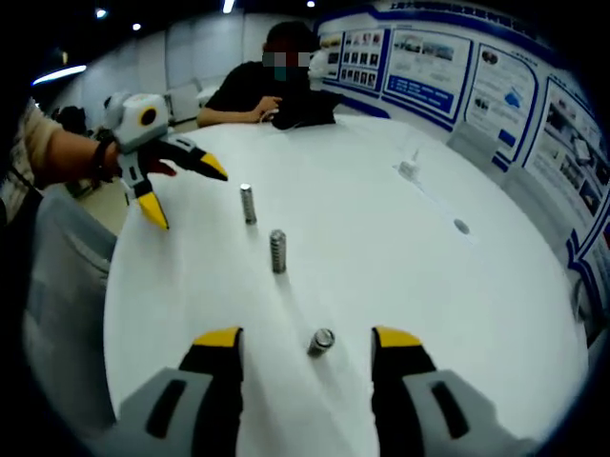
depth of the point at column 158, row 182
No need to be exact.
Approximately 33 cm.
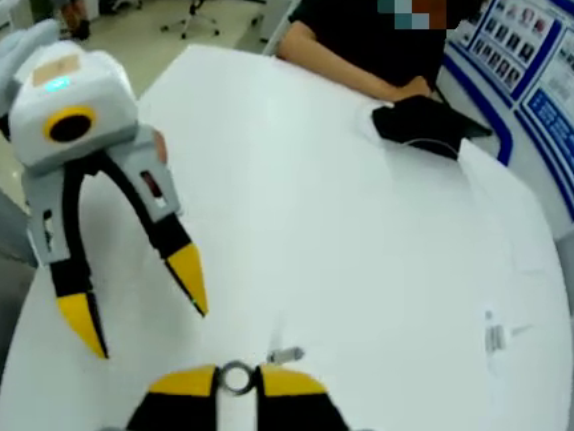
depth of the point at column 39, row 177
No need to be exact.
Approximately 12 cm.
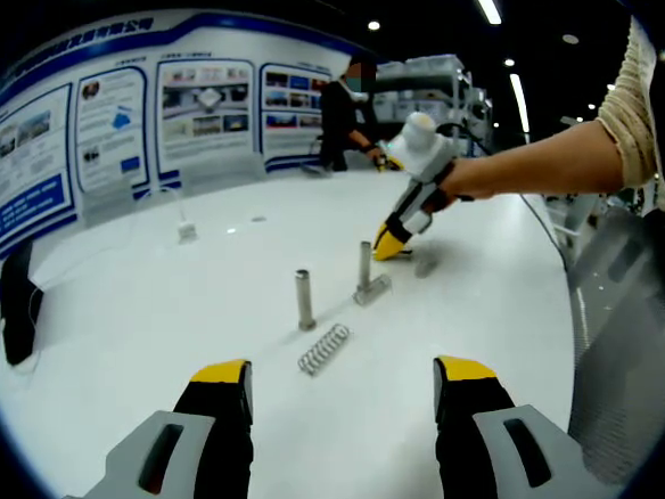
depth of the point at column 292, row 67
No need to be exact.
Approximately 201 cm.
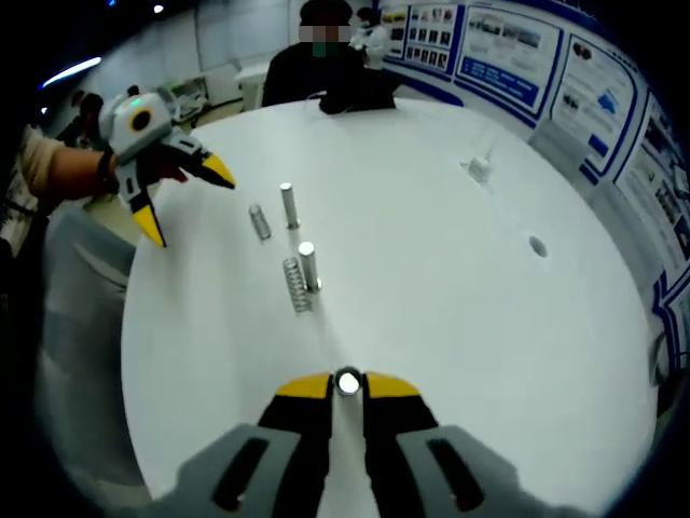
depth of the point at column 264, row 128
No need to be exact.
Approximately 43 cm.
